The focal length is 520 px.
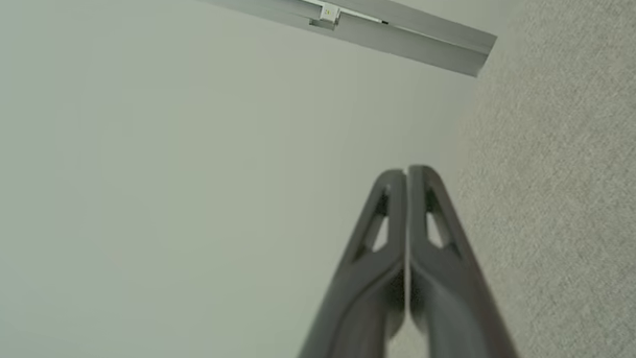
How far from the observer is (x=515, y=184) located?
0.288 metres

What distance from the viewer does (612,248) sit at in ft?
0.654

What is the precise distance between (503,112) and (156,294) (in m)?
0.935

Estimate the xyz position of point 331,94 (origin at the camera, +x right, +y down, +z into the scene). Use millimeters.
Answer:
(22, -131, 792)

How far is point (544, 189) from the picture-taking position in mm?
257

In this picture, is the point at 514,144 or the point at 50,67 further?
the point at 50,67

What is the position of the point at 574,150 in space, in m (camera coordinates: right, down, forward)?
(0.125, -0.013, 0.237)

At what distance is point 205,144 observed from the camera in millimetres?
867

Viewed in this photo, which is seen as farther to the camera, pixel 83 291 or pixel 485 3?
pixel 83 291

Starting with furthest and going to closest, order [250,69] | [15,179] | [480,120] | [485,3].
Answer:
1. [15,179]
2. [250,69]
3. [485,3]
4. [480,120]

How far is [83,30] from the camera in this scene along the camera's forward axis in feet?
2.487

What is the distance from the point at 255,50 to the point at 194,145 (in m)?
0.205

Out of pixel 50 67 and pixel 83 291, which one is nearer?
pixel 50 67

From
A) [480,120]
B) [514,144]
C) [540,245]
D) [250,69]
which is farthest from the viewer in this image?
[250,69]

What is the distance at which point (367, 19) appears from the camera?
2.325ft

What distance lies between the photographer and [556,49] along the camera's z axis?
27.8 centimetres

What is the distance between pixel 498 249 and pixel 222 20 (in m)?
0.565

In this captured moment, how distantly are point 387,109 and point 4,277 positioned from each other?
2.721ft

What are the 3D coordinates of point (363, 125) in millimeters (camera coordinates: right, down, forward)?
(75, -87, 825)

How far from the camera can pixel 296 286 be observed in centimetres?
107.0

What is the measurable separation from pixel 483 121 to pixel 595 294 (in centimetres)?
18.4

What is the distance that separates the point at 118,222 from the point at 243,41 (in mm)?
442

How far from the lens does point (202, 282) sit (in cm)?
107.6
